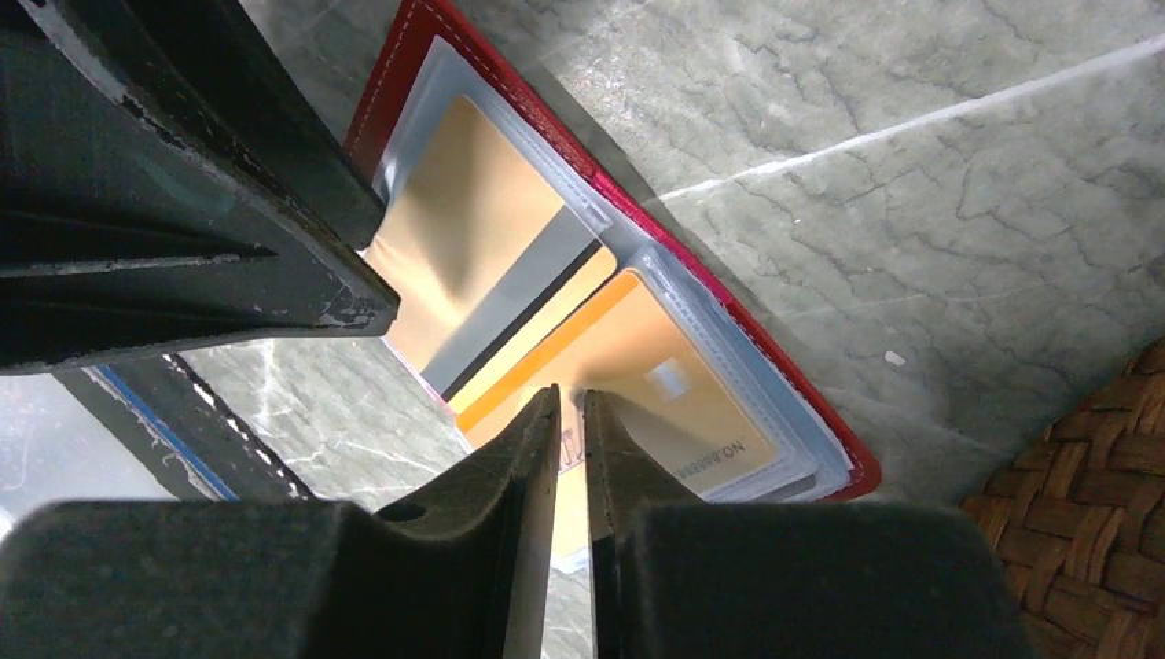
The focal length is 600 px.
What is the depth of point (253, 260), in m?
0.121
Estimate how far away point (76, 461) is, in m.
0.407
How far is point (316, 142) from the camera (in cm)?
14.8
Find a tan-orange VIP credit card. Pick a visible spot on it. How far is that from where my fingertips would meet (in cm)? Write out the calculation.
Where the fingertips would meet: pixel (570, 401), depth ≈ 14.9 cm
Tan-orange VIP credit card: pixel (474, 206), depth ≈ 15.0 cm
Ahead = object depth - fingertip depth = 15.0 - 14.9 = 0.1 cm
Right of the fingertips ≈ -2.4 cm
Down from the fingertips ≈ -4.9 cm
Straight-line distance = √(ahead² + right² + down²) = √(0.1² + (-2.4)² + (-4.9)²) = 5.5 cm
